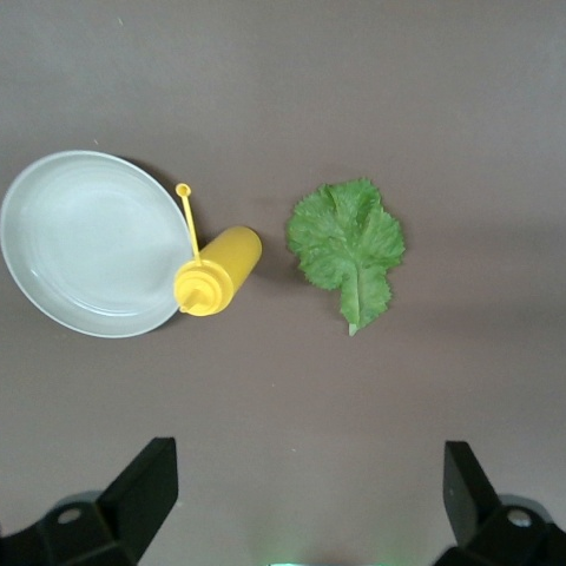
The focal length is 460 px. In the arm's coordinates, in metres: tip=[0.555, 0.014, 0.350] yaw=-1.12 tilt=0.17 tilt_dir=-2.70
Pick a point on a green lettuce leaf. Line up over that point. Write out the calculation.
Green lettuce leaf: at (349, 243)
Spot straight below the gripper: (331, 255)
Offset right in the picture: about 0.018 m
Offset up in the picture: about 0.012 m
Picture right, in the arm's axes = (cos(yaw), sin(yaw)) = (cos(-1.12), sin(-1.12)) = (0.436, -0.900)
Picture up, in the arm's axes = (-sin(yaw), cos(yaw)) = (0.900, 0.436)
Move = offset right * picture right + offset up * picture up = 0.018 * (0.436, -0.900) + 0.012 * (0.900, 0.436) = (0.019, -0.011) m
Target = tip + move = (0.555, 0.014) + (0.019, -0.011) = (0.574, 0.003) m
Distance to move = sqrt(0.019^2 + (-0.011)^2) = 0.022 m
Already lined up (within 0.02 m)? 0.022 >= 0.02, so no
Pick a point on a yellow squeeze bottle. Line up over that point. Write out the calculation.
Yellow squeeze bottle: at (218, 271)
Spot straight below the gripper: (331, 255)
Offset right in the picture: about -0.086 m
Offset up in the picture: about 0.014 m (measured in the arm's xy plane; from this camera angle, the point appears below the landing spot)
Picture right, in the arm's axes = (cos(yaw), sin(yaw)) = (cos(-1.12), sin(-1.12)) = (0.436, -0.900)
Picture up, in the arm's axes = (-sin(yaw), cos(yaw)) = (0.900, 0.436)
Move = offset right * picture right + offset up * picture up = -0.086 * (0.436, -0.900) + 0.014 * (0.900, 0.436) = (-0.025, 0.084) m
Target = tip + move = (0.555, 0.014) + (-0.025, 0.084) = (0.530, 0.098) m
Distance to move = sqrt((-0.025)^2 + 0.084^2) = 0.088 m
Already lined up (within 0.02 m)? 0.088 >= 0.02, so no
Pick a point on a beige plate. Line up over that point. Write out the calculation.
Beige plate: at (81, 241)
Spot straight below the gripper: (331, 255)
Offset right in the picture: about -0.267 m
Offset up in the picture: about 0.015 m
Picture right, in the arm's axes = (cos(yaw), sin(yaw)) = (cos(-1.12), sin(-1.12)) = (0.436, -0.900)
Picture up, in the arm's axes = (-sin(yaw), cos(yaw)) = (0.900, 0.436)
Move = offset right * picture right + offset up * picture up = -0.267 * (0.436, -0.900) + 0.015 * (0.900, 0.436) = (-0.103, 0.247) m
Target = tip + move = (0.555, 0.014) + (-0.103, 0.247) = (0.452, 0.261) m
Distance to move = sqrt((-0.103)^2 + 0.247^2) = 0.268 m
Already lined up (within 0.02 m)? 0.268 >= 0.02, so no
